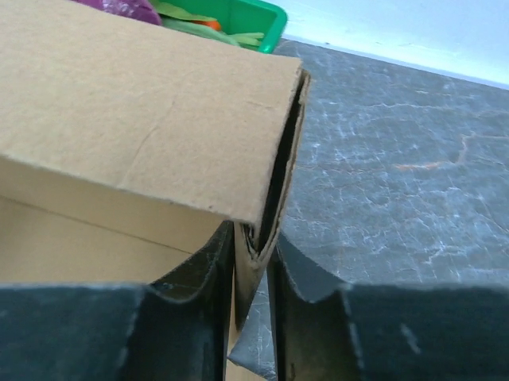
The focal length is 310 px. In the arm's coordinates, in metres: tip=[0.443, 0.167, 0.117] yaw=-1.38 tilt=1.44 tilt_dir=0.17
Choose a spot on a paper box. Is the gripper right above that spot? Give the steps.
Paper box: at (147, 134)
Going straight down, the gripper lands at: (248, 228)
Gap right in the image ≈ -0.034 m
Gap up in the image ≈ -0.008 m, after correcting for the viewing angle (in raw pixels, the point is above the landing spot)
Image right, in the arm's axes = (cos(yaw), sin(yaw)) = (cos(-1.38), sin(-1.38)) = (0.190, -0.982)
Image up, in the arm's axes = (-sin(yaw), cos(yaw)) = (0.982, 0.190)
Move = gap right · image right + gap up · image up = -0.034 · (0.190, -0.982) + (-0.008) · (0.982, 0.190) = (-0.014, 0.032) m
New position = tip + move = (0.443, 0.167) + (-0.014, 0.032) = (0.429, 0.199) m
Length of the move = √((-0.014)² + 0.032²) = 0.035 m
Lined up (within 0.02 m)? 0.035 ≥ 0.02, so no
